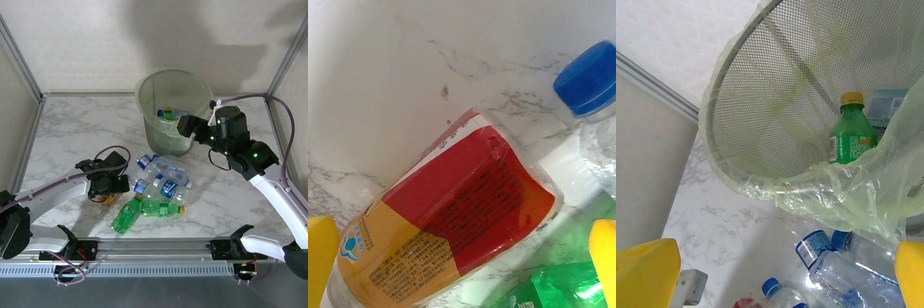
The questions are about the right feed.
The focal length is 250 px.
<question>Which one is closer to the lens, the spot at column 798, row 134 or the loose liner located at column 914, row 167, in this image?</question>
<answer>the loose liner located at column 914, row 167</answer>
<question>Camera-wise, the spot at column 746, row 173 or the green bottle located at column 853, row 136, which is closer?</question>
<answer>The spot at column 746, row 173 is the nearer one.</answer>
<question>Check whether the distance from the camera to the spot at column 631, row 267 is below 1 in.</question>
<answer>no</answer>
<question>Which object lies further away from the lens, the spot at column 735, row 54 or the spot at column 635, row 188?</question>
<answer>I think the spot at column 635, row 188.</answer>
<question>which one closer to camera, the spot at column 788, row 170 or the spot at column 675, row 208?</question>
<answer>the spot at column 788, row 170</answer>
